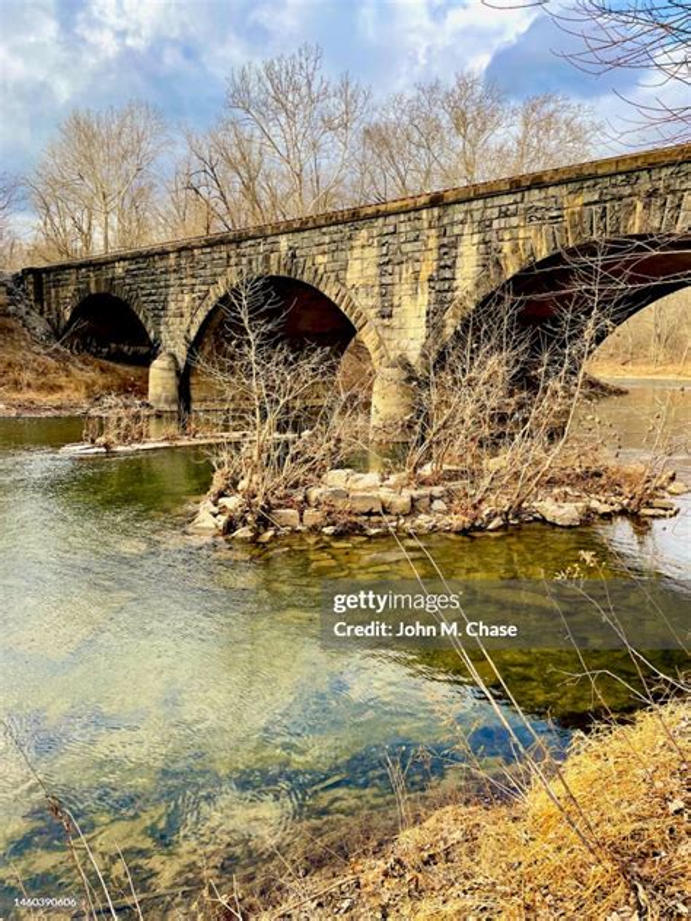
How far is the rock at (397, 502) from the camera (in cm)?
807.0
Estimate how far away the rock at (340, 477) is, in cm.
847.7
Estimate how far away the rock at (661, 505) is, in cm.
850.8
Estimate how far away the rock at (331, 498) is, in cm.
798.0
